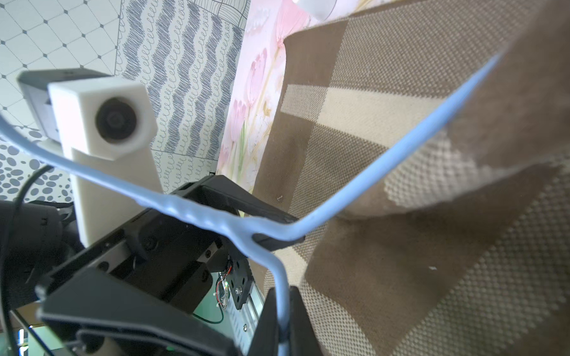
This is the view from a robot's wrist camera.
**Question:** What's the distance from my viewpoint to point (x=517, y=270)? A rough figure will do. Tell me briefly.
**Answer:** Approximately 3 inches.

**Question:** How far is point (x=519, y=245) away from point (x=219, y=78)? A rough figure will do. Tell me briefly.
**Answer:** The distance is about 25 inches.

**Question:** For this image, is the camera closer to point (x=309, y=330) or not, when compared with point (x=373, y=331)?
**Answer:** Yes

